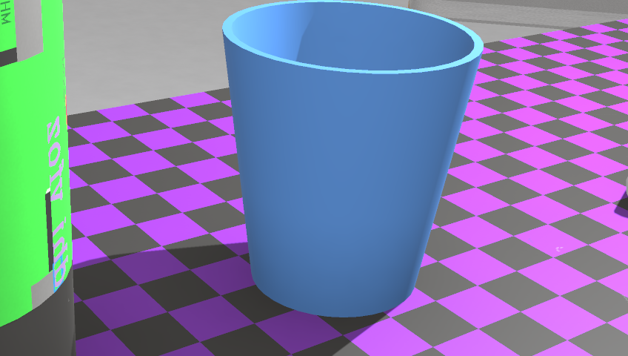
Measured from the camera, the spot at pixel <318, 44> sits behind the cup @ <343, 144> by 6.6 centimeters.
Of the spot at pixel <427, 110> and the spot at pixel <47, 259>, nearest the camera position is the spot at pixel <47, 259>.
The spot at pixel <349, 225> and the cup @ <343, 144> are 3.0 centimeters apart.
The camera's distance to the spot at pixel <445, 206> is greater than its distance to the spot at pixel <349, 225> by 10.7 centimeters.
